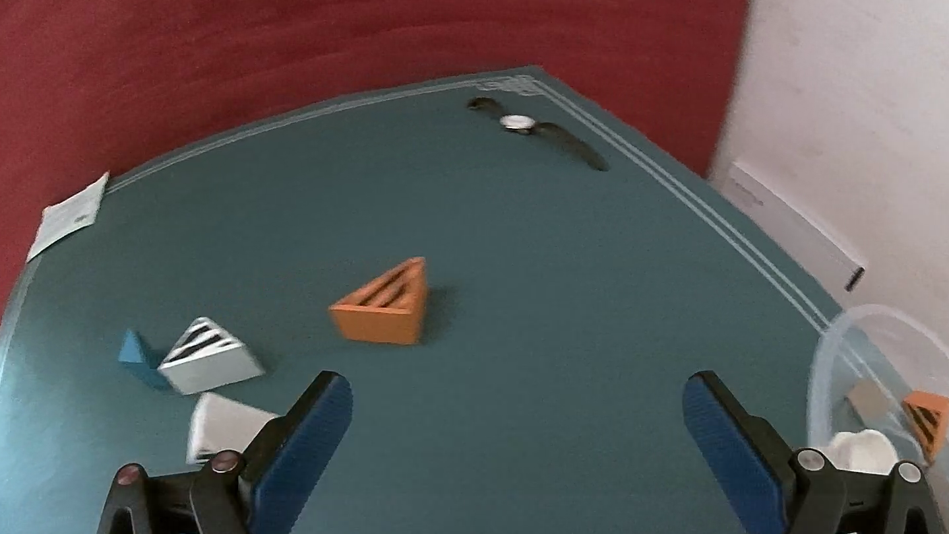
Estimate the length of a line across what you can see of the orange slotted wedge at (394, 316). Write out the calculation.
Actual size ~ 3.9 cm
Opposite edges: (372, 280), (411, 344)
Size in pixels = sqrt((411 - 372)**2 + (344 - 280)**2) = 75 px
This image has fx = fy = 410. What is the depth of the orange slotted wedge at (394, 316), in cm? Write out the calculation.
Distance from the camera = focal length * actual size / size in pixels = 410 * 3.9 / 75 = 21.3 cm
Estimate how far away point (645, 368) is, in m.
0.212
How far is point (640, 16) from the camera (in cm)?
56.5
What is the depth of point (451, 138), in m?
0.380
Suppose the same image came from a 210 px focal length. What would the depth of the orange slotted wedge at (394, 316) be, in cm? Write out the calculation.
Distance from the camera = focal length * actual size / size in pixels = 210 * 3.9 / 75 = 10.9 cm
